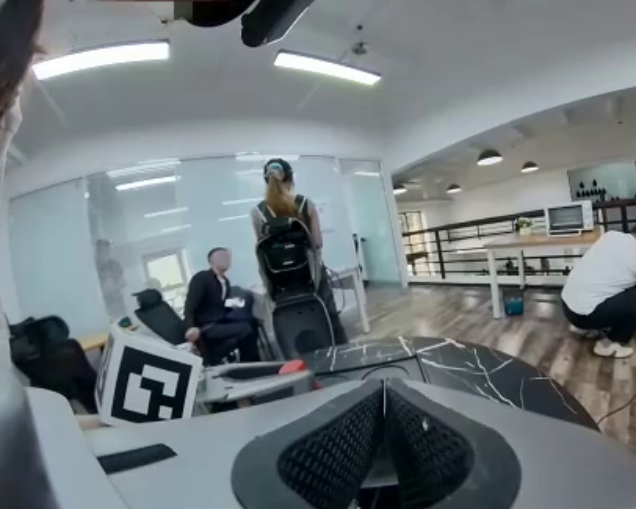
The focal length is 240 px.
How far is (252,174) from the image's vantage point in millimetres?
3078

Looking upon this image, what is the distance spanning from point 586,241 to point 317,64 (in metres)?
2.841

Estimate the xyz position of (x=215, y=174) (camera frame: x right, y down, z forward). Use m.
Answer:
(-1.281, -0.966, 2.899)

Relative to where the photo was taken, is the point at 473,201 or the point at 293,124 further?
the point at 473,201

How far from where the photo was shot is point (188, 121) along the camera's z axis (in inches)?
108.40

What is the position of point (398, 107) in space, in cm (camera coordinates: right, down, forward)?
(121.9, -250.5, 348.6)

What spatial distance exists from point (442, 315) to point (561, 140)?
415.8 centimetres

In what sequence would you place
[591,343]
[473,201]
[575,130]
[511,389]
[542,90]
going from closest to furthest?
[511,389] → [591,343] → [542,90] → [575,130] → [473,201]

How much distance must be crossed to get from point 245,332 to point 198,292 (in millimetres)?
519

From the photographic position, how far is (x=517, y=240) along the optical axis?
162.4 cm

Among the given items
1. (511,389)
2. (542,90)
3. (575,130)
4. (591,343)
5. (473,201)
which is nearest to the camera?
(511,389)

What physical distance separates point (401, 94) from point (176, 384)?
14.577 ft

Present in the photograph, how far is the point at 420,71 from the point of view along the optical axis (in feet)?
9.625

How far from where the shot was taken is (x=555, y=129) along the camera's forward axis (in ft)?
8.688

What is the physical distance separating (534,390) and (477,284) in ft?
11.056

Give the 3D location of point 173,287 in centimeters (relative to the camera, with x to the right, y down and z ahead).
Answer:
(-168.0, 35.3, 267.4)

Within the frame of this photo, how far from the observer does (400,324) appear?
7.957 feet

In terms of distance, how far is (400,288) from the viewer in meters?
3.918

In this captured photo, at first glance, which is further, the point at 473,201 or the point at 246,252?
the point at 473,201

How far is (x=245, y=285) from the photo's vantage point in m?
2.977

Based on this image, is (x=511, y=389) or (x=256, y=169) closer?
(x=511, y=389)

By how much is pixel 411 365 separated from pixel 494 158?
15.276 ft

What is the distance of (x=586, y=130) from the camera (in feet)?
7.177
